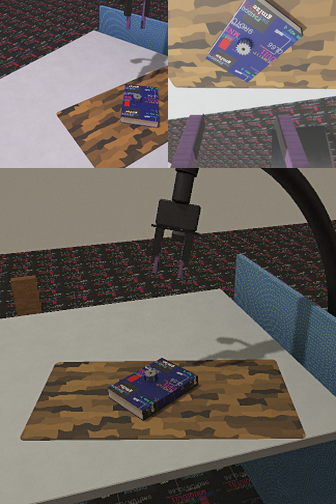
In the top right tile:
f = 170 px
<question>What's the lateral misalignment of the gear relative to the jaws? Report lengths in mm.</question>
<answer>I'd say 10 mm right.</answer>
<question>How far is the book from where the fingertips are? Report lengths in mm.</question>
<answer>262 mm in a straight line.</answer>
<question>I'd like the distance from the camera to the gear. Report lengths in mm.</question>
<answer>Looks like 362 mm.</answer>
